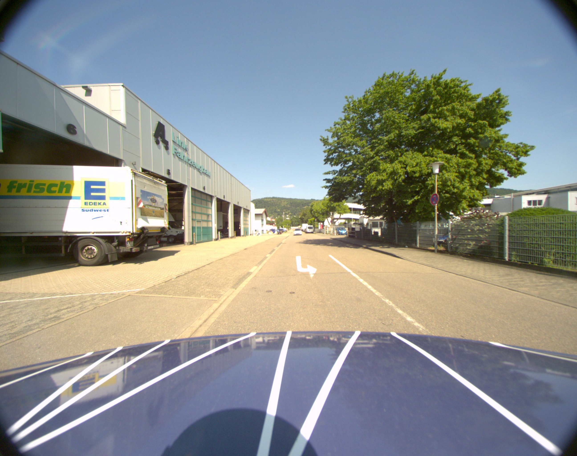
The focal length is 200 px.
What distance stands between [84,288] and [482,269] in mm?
12317

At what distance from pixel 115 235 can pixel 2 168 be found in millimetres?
4177

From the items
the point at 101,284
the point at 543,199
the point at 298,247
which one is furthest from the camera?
the point at 543,199

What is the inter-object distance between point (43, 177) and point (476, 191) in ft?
68.1

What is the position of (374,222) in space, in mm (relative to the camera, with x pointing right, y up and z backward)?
(14841, 1340, -35496)

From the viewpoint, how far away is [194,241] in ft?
52.9

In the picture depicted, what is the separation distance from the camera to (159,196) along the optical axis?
363 inches

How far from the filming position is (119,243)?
308 inches

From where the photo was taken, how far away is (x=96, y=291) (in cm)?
520

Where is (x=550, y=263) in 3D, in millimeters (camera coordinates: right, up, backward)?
(7844, -993, -6084)

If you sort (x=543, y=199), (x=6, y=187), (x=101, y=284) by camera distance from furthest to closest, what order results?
(x=543, y=199), (x=6, y=187), (x=101, y=284)

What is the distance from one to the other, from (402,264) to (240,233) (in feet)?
110

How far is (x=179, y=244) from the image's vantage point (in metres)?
18.2

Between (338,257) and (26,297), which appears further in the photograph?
(338,257)

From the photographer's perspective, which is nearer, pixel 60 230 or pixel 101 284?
pixel 101 284

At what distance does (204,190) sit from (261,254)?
10.1 metres

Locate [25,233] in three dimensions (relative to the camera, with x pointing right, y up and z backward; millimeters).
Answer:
(-9133, -113, -7003)

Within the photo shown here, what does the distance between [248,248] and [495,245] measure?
44.7ft

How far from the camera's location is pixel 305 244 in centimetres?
2051

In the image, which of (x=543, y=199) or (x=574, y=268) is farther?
(x=543, y=199)

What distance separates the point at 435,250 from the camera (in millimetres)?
13085

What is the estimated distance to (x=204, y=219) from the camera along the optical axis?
19.4 meters

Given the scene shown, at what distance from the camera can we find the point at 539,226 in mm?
6407
